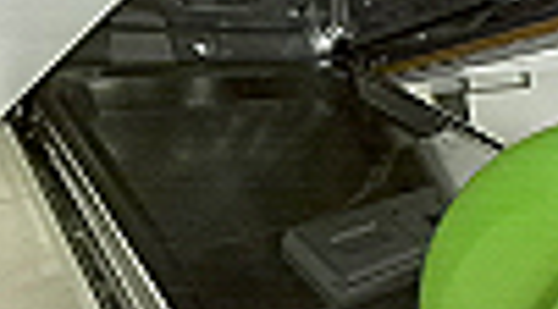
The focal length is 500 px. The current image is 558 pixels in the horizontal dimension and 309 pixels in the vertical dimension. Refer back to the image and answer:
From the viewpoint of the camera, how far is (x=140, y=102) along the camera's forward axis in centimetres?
72.2

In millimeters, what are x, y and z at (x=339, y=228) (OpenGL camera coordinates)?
(57, -69, -461)

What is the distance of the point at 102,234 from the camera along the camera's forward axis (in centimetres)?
45.3

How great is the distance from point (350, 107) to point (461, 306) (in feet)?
2.500

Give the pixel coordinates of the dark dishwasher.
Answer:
(223,162)

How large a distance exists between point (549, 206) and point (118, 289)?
1.244 feet

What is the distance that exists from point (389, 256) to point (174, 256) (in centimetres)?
17.9

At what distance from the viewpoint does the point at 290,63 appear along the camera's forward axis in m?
0.959

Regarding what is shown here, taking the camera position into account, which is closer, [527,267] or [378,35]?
[527,267]

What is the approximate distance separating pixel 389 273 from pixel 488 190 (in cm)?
31.2

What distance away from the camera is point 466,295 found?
107 mm

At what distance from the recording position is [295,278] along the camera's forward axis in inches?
16.02

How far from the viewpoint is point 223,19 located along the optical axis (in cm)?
91.7

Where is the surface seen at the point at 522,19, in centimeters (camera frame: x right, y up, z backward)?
(35.7, 20.0, -69.6)

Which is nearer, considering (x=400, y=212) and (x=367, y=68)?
(x=400, y=212)

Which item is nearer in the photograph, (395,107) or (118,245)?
(118,245)

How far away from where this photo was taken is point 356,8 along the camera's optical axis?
38.46 inches

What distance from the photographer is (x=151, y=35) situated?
838 millimetres
